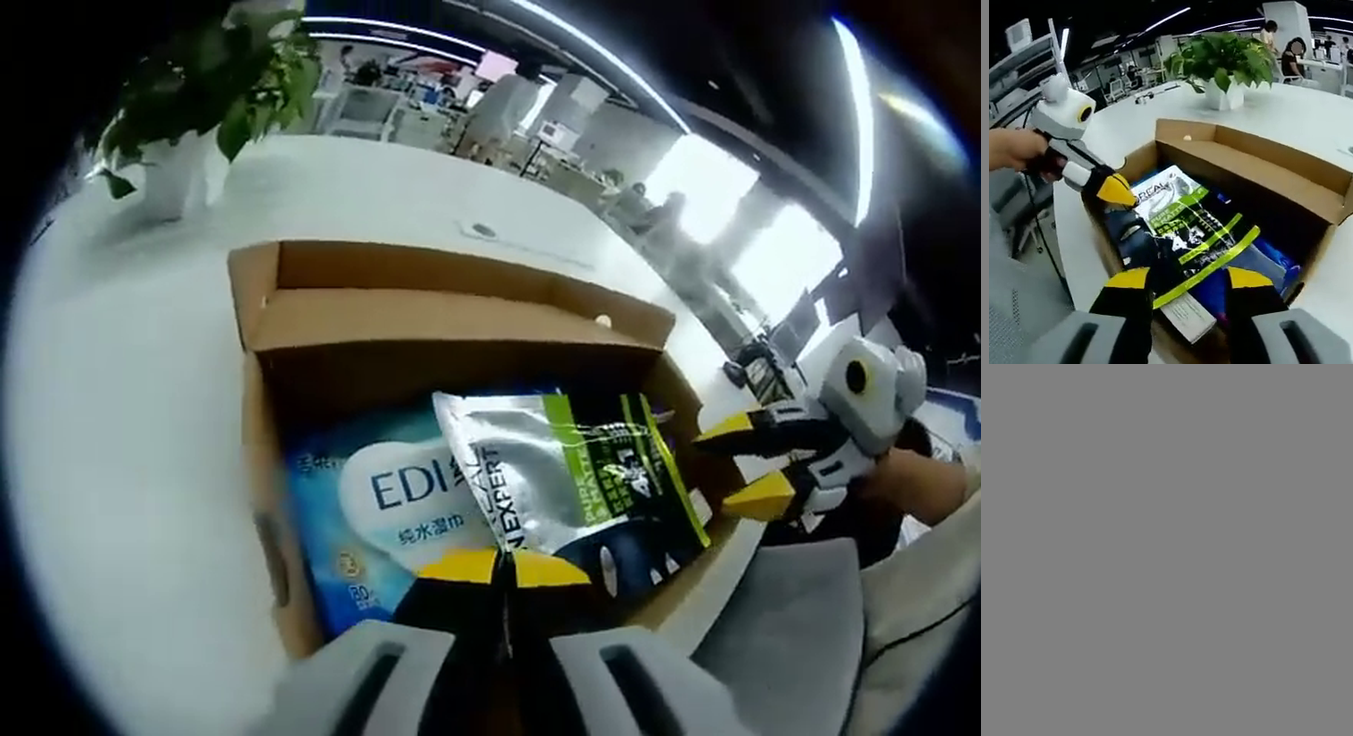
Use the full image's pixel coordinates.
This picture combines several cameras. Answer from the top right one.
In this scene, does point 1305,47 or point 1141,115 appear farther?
point 1305,47

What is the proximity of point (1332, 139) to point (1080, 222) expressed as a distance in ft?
1.978

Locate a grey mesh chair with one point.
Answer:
[999, 335]

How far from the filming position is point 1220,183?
8.73 inches

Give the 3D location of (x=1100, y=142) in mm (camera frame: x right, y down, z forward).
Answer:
(-284, -157, 707)

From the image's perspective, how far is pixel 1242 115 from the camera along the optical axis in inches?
21.41

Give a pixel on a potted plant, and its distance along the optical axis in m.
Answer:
(1223, 61), 0.469 m

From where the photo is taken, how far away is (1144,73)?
4960 mm

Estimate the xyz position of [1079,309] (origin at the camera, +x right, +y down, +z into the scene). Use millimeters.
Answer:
(-132, 175, 196)

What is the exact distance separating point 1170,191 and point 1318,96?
32.86 inches

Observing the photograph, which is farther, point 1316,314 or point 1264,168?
point 1264,168

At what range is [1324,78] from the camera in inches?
67.12

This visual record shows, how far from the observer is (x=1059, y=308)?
0.931 m

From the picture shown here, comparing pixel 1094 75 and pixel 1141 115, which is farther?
pixel 1094 75

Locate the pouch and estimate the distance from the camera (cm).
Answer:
(1188, 234), 17.3 cm

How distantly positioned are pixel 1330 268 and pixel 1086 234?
1.251 ft

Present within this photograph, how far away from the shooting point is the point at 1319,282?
14.0 centimetres

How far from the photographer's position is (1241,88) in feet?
1.895

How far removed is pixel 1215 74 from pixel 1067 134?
42.6 cm

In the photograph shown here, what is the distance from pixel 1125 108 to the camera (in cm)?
110.9
